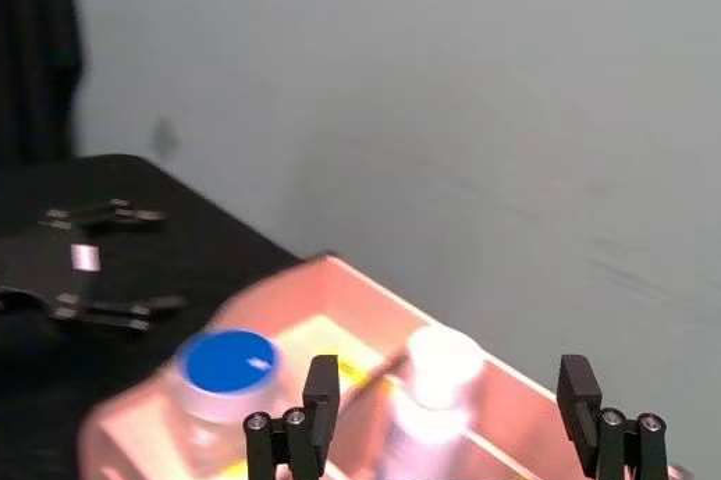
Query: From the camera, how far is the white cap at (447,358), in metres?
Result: 0.263 metres
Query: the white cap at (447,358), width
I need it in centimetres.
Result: 3.3 centimetres
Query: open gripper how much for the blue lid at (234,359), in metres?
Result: 0.051 metres
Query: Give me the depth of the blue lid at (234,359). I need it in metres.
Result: 0.299 metres
